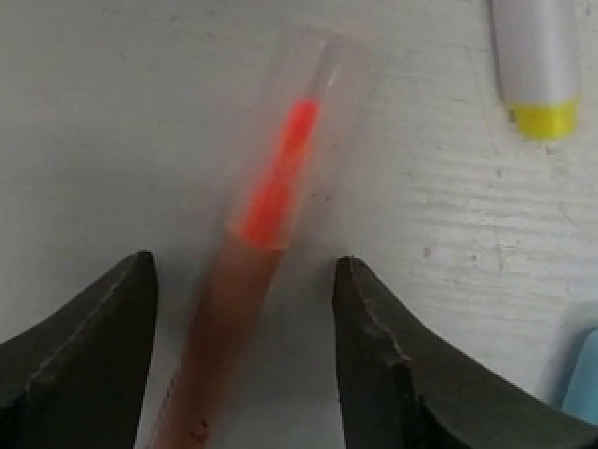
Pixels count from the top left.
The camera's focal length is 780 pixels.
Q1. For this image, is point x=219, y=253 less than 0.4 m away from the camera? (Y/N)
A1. Y

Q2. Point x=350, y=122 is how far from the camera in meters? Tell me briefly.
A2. 0.142 m or so.

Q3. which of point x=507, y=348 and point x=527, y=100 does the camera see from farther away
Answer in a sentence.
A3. That would be point x=507, y=348.

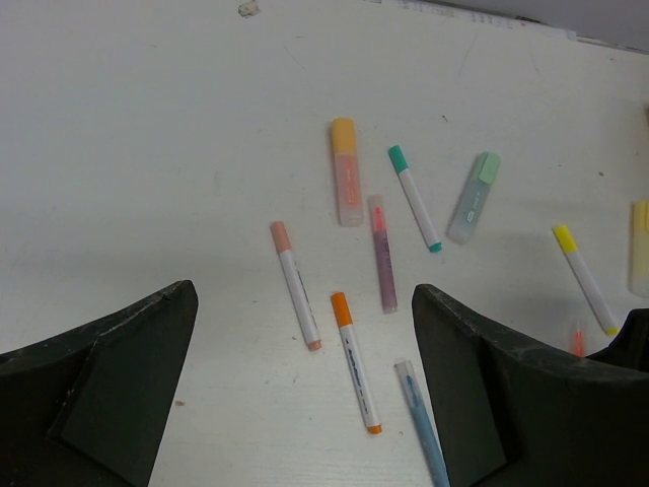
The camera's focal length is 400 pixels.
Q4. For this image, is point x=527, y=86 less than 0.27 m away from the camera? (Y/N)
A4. N

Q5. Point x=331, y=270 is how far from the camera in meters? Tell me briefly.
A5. 0.378 m or so.

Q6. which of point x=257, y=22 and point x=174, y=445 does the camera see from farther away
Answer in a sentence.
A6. That would be point x=257, y=22.

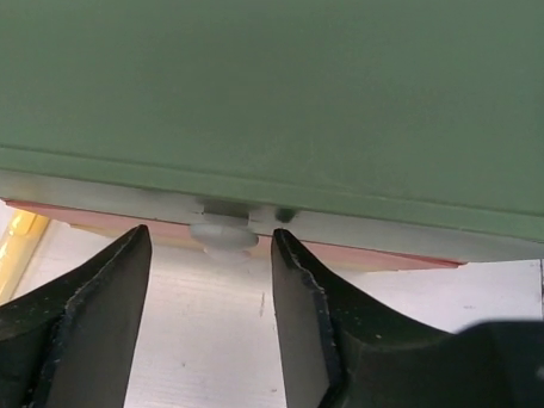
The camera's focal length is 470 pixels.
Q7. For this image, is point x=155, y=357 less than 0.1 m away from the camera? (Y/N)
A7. N

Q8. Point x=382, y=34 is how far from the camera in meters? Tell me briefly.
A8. 0.120 m or so.

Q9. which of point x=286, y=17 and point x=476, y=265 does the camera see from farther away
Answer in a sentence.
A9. That would be point x=476, y=265.

